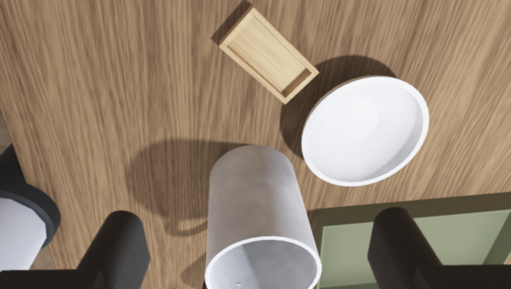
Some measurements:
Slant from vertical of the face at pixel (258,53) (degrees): 90
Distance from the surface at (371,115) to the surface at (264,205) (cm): 13.8
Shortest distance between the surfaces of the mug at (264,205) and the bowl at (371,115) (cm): 1.8
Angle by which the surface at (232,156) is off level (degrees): 90
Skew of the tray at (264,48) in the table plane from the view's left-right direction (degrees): 44
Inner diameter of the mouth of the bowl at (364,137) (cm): 10.2
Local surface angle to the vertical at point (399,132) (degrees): 49
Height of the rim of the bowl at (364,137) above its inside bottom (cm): 2.9
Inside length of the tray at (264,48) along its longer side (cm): 6.6
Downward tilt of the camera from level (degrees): 56
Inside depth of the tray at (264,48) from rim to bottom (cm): 0.8
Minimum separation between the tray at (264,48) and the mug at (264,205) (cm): 5.2
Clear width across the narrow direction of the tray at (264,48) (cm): 3.1
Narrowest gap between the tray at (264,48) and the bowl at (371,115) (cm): 1.7
